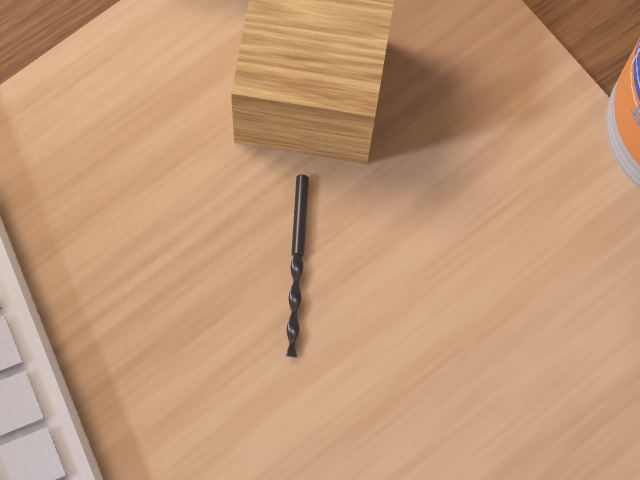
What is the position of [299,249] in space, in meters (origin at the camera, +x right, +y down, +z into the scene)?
(-0.007, 0.003, 0.543)

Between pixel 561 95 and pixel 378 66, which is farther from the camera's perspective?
pixel 561 95

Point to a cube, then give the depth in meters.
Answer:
(311, 76), 0.516 meters

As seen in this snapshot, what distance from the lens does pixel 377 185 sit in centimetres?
55.4

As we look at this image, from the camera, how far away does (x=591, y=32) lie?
574 millimetres

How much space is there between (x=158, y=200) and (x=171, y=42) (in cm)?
5.6

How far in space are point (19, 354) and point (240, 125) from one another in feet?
0.332

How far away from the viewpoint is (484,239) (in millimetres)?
550

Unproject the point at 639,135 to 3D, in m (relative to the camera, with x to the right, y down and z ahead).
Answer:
(0.101, -0.033, 0.528)

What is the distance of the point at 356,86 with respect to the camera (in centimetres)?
51.6

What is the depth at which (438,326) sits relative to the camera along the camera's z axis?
541 millimetres

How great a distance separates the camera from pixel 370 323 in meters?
0.541

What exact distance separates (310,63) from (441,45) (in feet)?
0.226

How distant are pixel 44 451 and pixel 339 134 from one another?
0.135m

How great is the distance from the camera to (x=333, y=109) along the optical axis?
51.3cm

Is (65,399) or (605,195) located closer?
(65,399)

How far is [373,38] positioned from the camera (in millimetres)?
520
